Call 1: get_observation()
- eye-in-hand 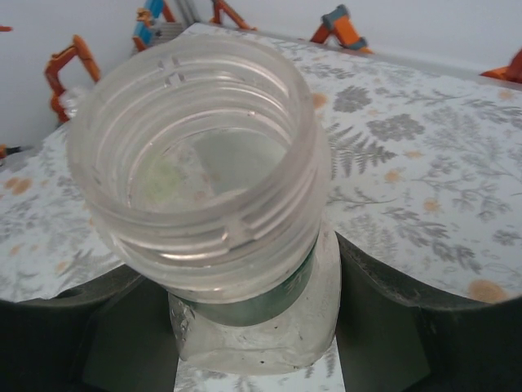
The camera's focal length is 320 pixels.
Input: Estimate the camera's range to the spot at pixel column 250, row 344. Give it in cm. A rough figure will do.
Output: 10cm.
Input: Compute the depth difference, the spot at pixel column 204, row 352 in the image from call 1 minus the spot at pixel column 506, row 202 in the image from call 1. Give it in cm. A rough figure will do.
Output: -23cm.
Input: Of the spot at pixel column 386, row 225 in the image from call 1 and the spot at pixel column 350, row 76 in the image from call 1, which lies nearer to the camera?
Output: The spot at pixel column 386, row 225 in the image from call 1.
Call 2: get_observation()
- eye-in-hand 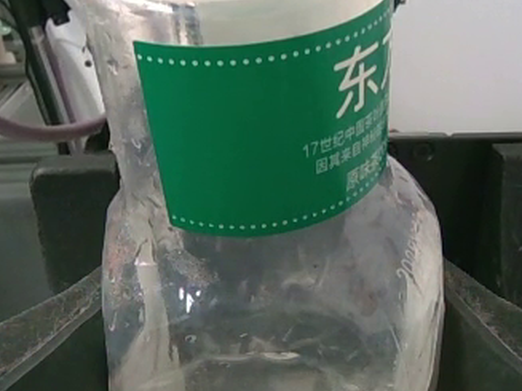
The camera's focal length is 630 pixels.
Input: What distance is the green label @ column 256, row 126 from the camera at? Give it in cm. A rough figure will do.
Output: 8cm.
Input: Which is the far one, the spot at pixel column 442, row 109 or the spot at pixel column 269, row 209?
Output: The spot at pixel column 442, row 109.
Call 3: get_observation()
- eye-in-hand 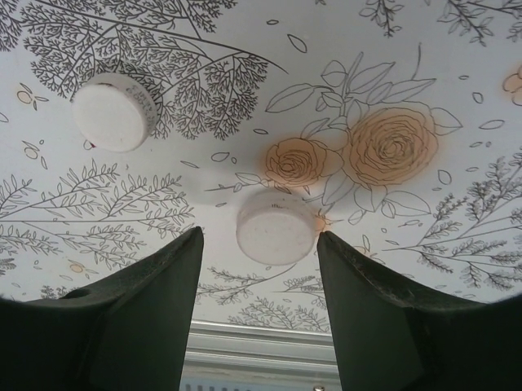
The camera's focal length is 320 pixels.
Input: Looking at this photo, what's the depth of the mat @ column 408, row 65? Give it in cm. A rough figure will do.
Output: 12cm.
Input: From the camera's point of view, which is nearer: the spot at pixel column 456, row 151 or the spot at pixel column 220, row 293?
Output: The spot at pixel column 456, row 151.
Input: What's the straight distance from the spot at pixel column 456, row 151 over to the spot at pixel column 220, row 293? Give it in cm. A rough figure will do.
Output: 16cm.
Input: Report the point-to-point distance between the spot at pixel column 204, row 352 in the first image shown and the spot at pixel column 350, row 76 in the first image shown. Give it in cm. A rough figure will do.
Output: 52cm.
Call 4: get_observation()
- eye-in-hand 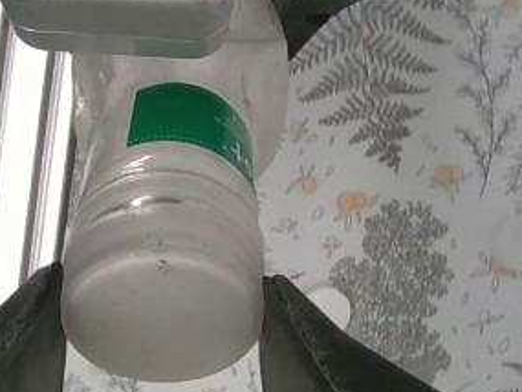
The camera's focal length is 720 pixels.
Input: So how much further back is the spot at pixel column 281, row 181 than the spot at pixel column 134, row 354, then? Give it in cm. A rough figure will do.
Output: 29cm.
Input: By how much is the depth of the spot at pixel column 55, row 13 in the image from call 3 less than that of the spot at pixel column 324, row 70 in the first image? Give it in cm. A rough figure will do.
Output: 45cm.
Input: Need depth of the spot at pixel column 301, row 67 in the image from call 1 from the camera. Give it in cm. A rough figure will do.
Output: 58cm.
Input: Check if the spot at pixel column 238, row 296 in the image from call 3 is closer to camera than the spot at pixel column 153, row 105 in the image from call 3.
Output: No.
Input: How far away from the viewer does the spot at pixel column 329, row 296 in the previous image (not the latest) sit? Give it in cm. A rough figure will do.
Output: 12cm.
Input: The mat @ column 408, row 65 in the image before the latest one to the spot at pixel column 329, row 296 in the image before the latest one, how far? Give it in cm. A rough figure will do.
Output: 9cm.
